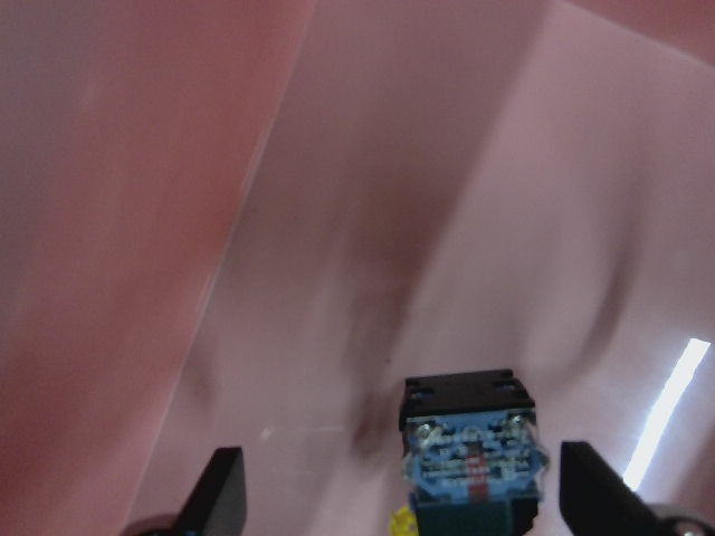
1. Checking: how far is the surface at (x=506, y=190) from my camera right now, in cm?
about 14.7 cm
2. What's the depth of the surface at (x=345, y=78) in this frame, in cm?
about 14.4 cm
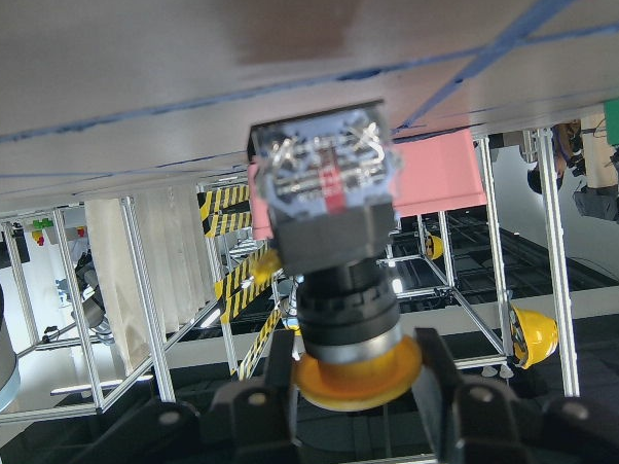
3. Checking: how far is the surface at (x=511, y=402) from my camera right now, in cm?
about 10.5 cm
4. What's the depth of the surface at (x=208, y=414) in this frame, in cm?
about 10.9 cm
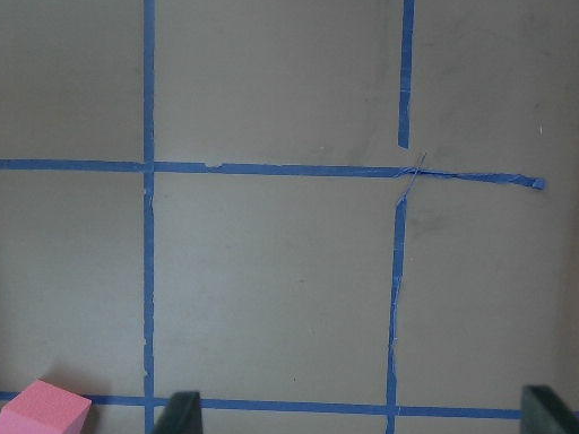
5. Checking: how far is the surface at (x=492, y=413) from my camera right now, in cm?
about 50.6 cm
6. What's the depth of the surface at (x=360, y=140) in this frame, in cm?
about 49.1 cm
